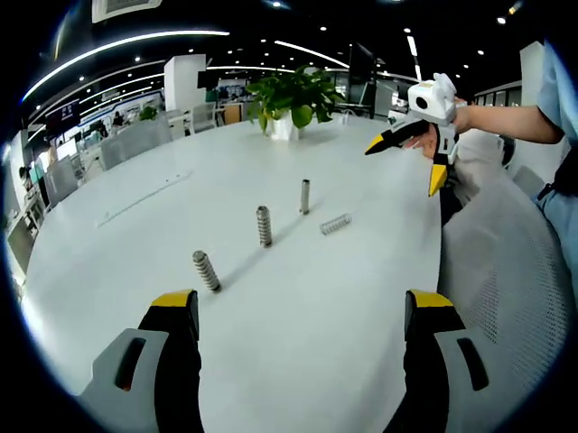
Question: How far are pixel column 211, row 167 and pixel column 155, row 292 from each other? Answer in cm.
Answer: Pixel column 211, row 167 and pixel column 155, row 292 sit about 39.3 centimeters from each other.

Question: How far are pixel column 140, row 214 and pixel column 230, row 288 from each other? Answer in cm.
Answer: Pixel column 140, row 214 and pixel column 230, row 288 sit about 29.3 centimeters from each other.

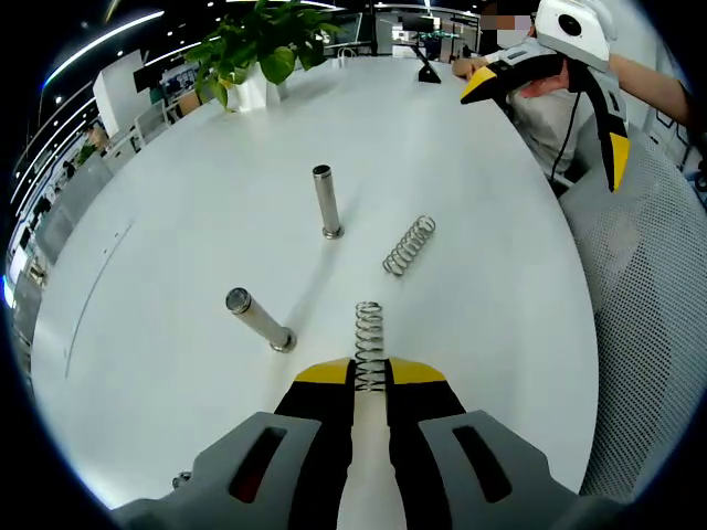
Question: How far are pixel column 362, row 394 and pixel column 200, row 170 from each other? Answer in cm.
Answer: Pixel column 362, row 394 and pixel column 200, row 170 sit about 37.0 centimeters from each other.

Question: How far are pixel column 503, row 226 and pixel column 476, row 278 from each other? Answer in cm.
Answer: Pixel column 503, row 226 and pixel column 476, row 278 sit about 6.7 centimeters from each other.

